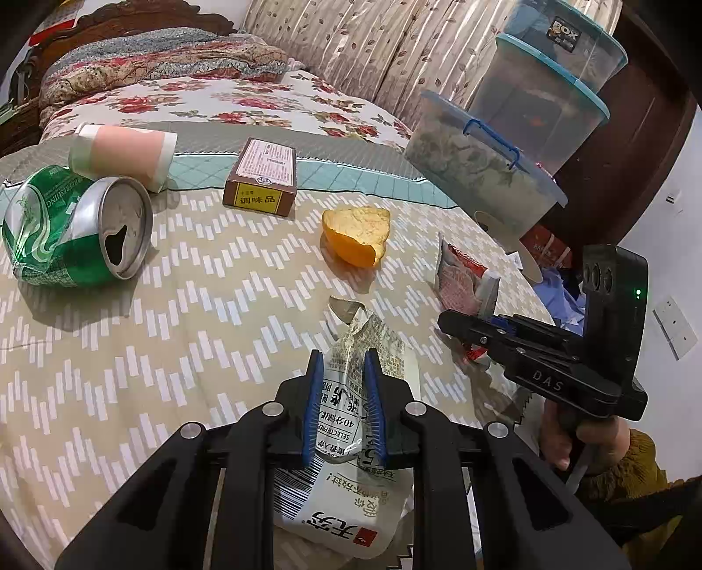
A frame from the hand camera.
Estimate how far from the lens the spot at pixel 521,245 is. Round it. Close to 56 cm.
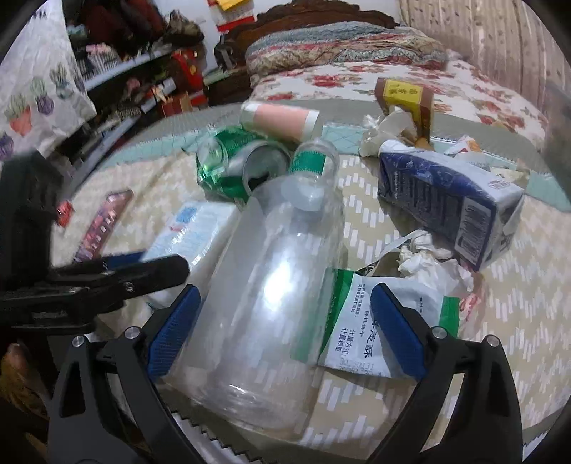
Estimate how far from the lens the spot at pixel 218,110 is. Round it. Close to 47 cm.
